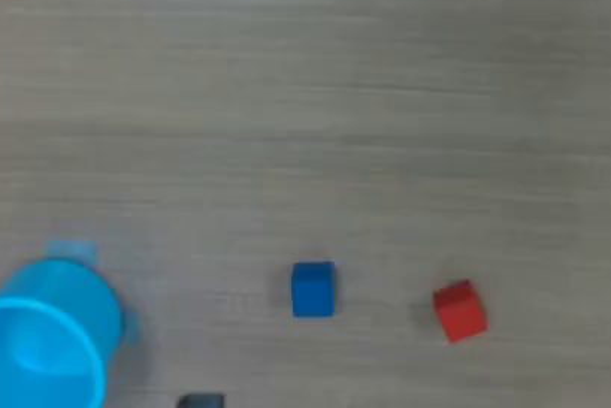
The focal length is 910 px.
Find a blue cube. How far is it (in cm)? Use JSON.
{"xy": [312, 290], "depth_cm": 56.3}
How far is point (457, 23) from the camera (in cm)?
54.1
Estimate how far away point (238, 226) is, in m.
0.583
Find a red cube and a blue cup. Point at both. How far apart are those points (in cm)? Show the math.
Red cube: at (459, 310), depth ≈ 56.2 cm
Blue cup: at (27, 357), depth ≈ 61.1 cm
Gap across the image ≈ 28.2 cm
Depth gap = 61.1 - 56.2 = 4.9 cm
Distance = √(gap across the image² + depth gap²) = √(28.2² + 4.9²) = 28.6 cm
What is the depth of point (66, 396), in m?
0.583
